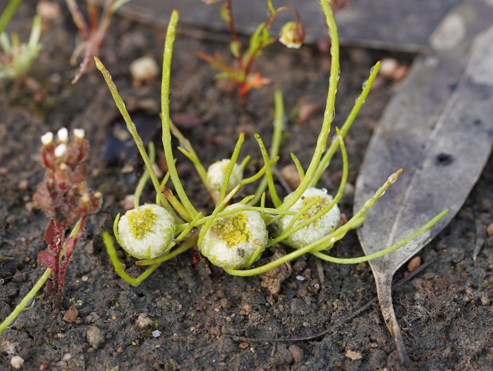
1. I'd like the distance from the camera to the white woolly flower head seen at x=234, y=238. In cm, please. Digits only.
7.9
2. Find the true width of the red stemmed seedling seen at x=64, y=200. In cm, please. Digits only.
0.7
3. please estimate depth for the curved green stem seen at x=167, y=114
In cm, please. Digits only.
7.6
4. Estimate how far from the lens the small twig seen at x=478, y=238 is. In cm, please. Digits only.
8.9
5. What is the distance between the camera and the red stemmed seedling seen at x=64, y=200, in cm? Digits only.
7.2
